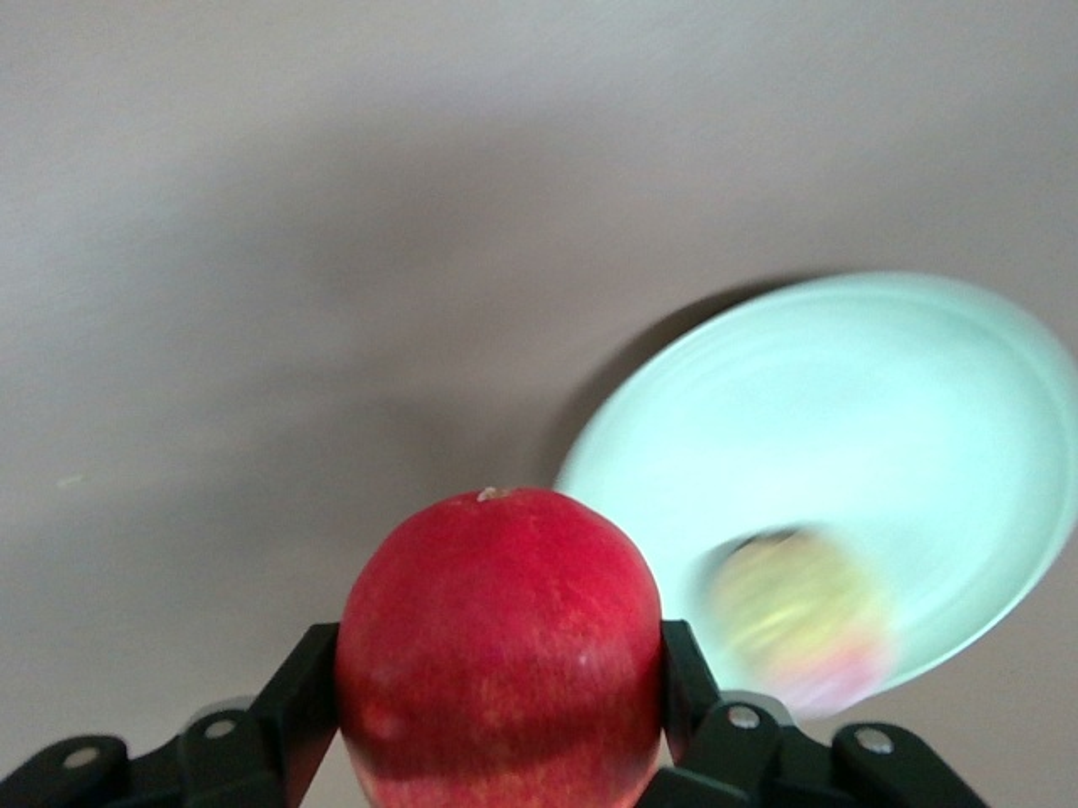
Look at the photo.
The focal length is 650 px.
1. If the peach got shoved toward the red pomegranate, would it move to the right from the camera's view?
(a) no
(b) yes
a
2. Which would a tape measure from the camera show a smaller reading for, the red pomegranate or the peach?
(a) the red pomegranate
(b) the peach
a
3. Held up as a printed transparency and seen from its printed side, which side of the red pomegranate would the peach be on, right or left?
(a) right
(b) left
a
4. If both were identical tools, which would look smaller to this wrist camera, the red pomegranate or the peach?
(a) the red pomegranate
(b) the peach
b
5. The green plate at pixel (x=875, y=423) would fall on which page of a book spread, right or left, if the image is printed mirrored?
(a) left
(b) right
a
